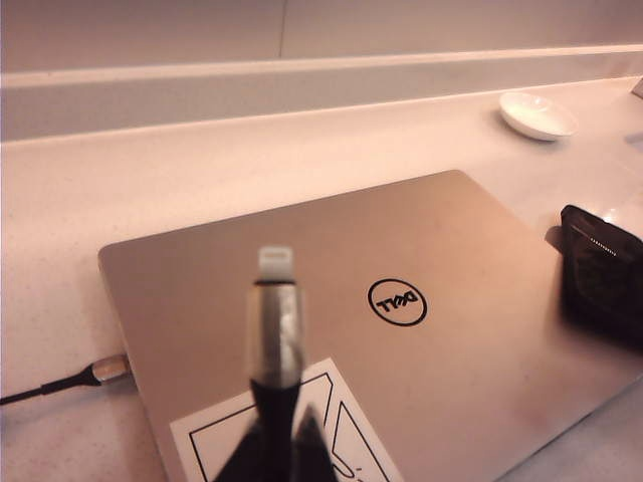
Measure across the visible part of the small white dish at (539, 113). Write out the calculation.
Actual size ≈ 9.8 cm
Opposite edges: (499, 98), (571, 134)
Apparent size = √((571 − 499)² + (134 − 98)²) = 80 px
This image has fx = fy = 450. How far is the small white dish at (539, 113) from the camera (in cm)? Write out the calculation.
Depth = focal length × actual size ÷ apparent size = 450 × 9.8 ÷ 80 = 55.1 cm
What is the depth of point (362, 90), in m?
0.532
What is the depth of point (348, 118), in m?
0.518
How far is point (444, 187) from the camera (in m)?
0.412
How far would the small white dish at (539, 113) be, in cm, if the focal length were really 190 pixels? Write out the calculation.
Depth = focal length × actual size ÷ apparent size = 190 × 9.8 ÷ 80 = 23.3 cm
